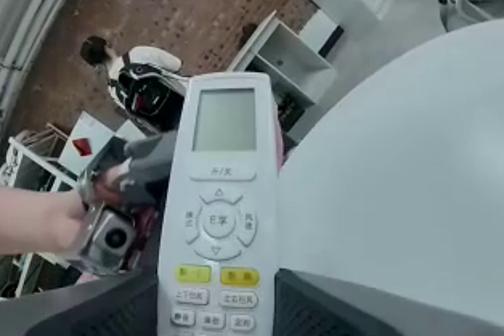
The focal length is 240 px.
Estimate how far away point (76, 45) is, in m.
2.069
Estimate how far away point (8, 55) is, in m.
1.659
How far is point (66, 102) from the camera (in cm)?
218.1
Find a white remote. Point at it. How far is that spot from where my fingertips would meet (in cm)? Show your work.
Where the fingertips would meet: pixel (204, 265), depth: about 10.7 cm
White remote: pixel (219, 243), depth: about 9.6 cm
Ahead = object depth - fingertip depth = 9.6 - 10.7 = -1.1 cm
Right of the fingertips: about 0.7 cm
Down from the fingertips: about -1.5 cm
Total distance = sqrt(ahead^2 + right^2 + down^2) = sqrt((-1.1)^2 + 0.7^2 + (-1.5)^2) = 2.0 cm
